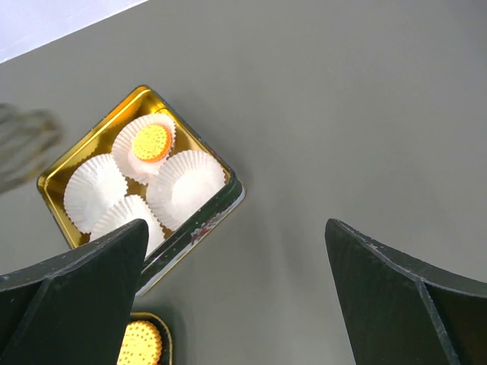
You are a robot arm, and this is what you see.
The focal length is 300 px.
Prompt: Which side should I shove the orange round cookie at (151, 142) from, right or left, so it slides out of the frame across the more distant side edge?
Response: left

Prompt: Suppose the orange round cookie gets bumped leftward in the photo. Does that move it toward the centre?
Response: no

